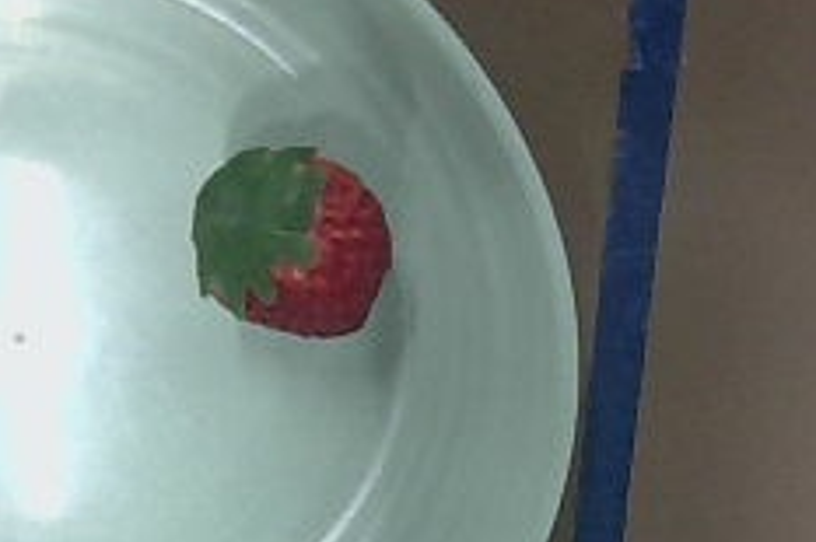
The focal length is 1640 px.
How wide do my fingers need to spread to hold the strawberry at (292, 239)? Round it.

3 cm

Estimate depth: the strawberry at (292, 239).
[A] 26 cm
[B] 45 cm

[A]

